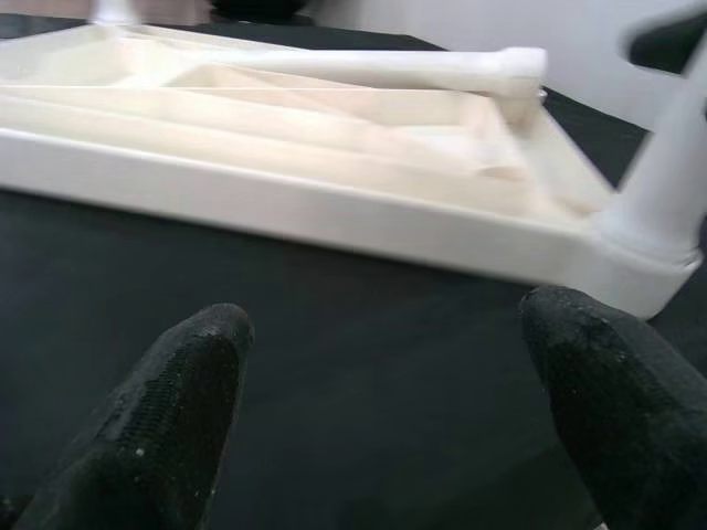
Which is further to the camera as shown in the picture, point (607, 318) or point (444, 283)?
point (444, 283)

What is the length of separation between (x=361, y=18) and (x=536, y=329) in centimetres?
112.5

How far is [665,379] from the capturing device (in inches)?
2.47

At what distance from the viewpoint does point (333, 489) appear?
138mm

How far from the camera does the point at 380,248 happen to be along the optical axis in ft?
0.760

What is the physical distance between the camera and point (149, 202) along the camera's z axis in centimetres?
23.2

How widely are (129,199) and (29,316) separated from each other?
7.6 centimetres

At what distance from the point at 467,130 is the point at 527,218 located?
0.131 m

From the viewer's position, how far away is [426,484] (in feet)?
0.481

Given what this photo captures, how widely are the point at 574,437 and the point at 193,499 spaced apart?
64mm

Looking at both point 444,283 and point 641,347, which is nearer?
point 641,347

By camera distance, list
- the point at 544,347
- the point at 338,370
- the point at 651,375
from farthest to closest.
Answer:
the point at 338,370 > the point at 544,347 > the point at 651,375

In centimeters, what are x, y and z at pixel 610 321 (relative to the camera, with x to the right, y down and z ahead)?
(4.0, 0.9, 7.3)

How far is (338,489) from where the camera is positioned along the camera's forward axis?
0.139 meters

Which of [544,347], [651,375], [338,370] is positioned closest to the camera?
[651,375]

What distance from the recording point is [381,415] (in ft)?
0.528

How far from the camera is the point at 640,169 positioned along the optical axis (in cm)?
20.5

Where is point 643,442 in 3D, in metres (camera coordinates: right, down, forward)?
(0.039, 0.025, 0.063)

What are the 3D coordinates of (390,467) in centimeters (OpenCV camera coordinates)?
(1.0, 6.6, 14.8)

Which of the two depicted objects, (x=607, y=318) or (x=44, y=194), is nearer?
(x=607, y=318)

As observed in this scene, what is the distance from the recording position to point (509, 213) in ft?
0.773

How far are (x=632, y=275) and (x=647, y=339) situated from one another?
0.169 metres
